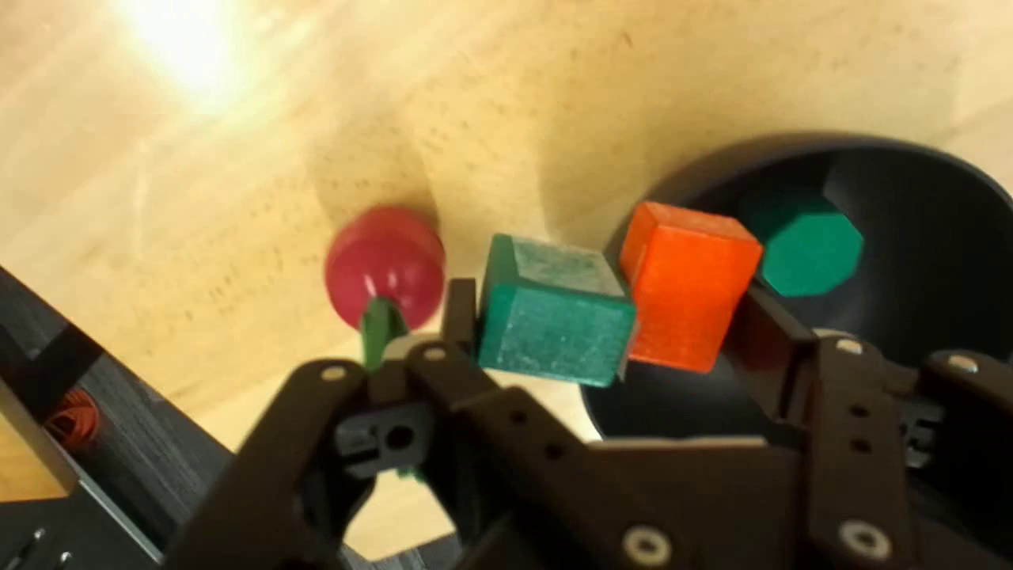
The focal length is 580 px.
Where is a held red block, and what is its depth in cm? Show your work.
Pixel: (688, 290)
Opposite edges: (623, 277), (739, 300)
Span in pixels = sqrt((739 - 623)^2 + (300 - 277)^2) = 118 px
True span ≈ 3.0 cm
Distance from the camera = focal length * true span / span in pixels = 580 * 3.0 / 118 = 14.7 cm
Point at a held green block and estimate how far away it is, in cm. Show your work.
Pixel: (558, 328)
Opposite edges: (483, 299), (633, 325)
Span in pixels = sqrt((633 - 483)^2 + (325 - 299)^2) = 152 px
True span ≈ 3.8 cm
Distance from the camera = focal length * true span / span in pixels = 580 * 3.8 / 152 = 14.5 cm
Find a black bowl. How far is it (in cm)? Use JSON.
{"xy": [934, 229], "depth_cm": 22.9}
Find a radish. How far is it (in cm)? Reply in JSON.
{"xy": [388, 262], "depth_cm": 22.6}
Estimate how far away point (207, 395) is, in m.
0.331
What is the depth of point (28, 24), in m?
0.226
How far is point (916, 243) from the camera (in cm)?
23.9
